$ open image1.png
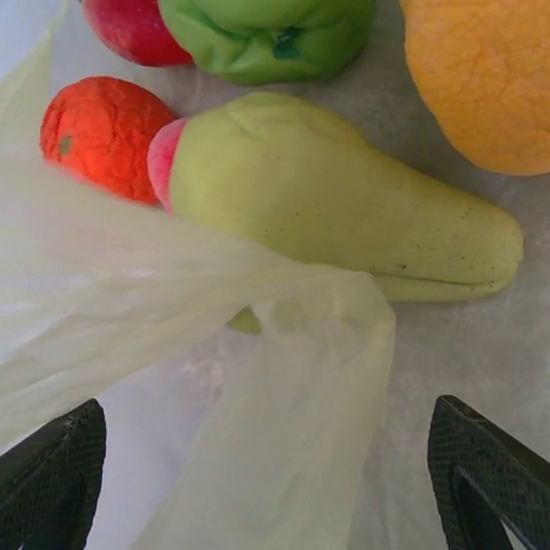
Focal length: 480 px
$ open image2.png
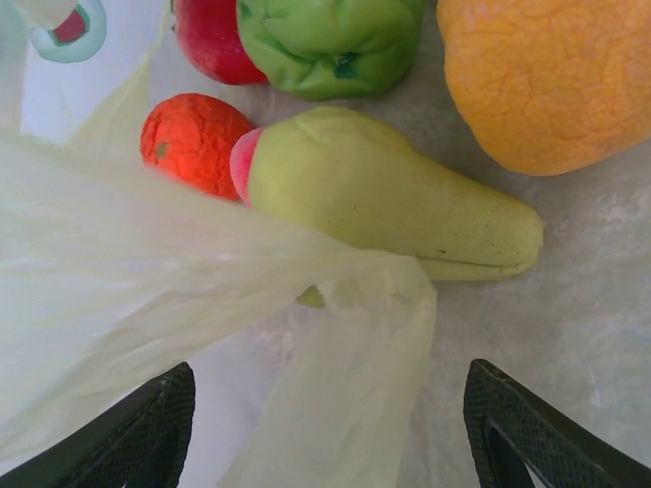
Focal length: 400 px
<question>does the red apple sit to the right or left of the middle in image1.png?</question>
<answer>Left.</answer>
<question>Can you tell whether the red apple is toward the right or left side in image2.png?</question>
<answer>Left.</answer>
